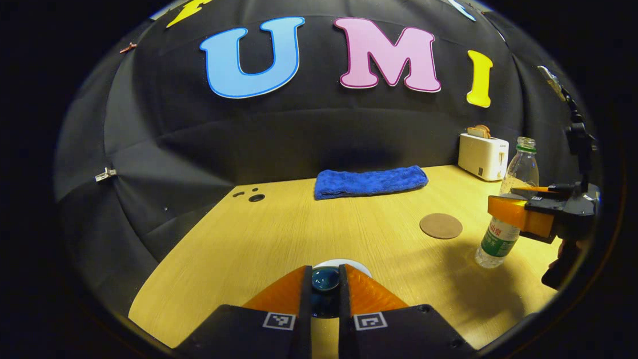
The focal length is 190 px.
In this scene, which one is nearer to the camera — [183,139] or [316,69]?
[316,69]

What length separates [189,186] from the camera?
57.2 centimetres

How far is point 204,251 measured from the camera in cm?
30.1

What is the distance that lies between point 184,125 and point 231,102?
205 mm

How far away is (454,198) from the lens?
15.19 inches

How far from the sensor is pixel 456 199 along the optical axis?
0.378 metres

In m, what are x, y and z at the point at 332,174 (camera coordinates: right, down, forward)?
(0.045, -0.021, 0.622)

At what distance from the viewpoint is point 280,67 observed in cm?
41.9

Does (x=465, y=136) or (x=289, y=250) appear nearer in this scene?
(x=289, y=250)

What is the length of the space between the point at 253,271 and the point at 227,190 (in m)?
0.483

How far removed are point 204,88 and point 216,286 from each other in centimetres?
59.6

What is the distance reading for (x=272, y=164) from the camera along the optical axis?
0.598 metres

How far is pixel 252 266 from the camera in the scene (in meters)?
0.264

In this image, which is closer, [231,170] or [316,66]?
[316,66]

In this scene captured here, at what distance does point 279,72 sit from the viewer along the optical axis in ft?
1.402

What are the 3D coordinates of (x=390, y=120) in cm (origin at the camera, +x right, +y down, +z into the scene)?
(22.8, -21.5, 51.6)

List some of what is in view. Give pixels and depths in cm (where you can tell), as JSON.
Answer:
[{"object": "white teacup", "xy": [332, 263]}, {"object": "table", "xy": [275, 238], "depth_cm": 34.7}]

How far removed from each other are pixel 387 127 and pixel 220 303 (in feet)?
2.115
